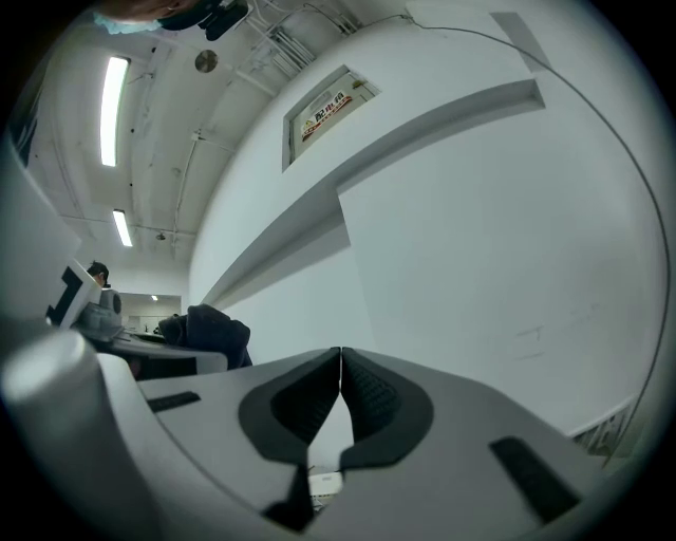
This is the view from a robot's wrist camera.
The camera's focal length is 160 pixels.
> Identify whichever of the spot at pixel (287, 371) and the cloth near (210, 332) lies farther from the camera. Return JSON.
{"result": "cloth near (210, 332)"}
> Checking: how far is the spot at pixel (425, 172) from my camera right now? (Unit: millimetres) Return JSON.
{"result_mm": 302}
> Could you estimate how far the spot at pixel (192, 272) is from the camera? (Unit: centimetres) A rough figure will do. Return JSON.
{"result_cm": 262}
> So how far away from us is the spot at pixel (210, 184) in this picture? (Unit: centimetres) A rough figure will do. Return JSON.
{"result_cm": 186}
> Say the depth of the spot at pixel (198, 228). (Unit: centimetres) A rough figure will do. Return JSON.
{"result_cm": 264}
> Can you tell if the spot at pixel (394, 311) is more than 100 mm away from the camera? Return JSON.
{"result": true}
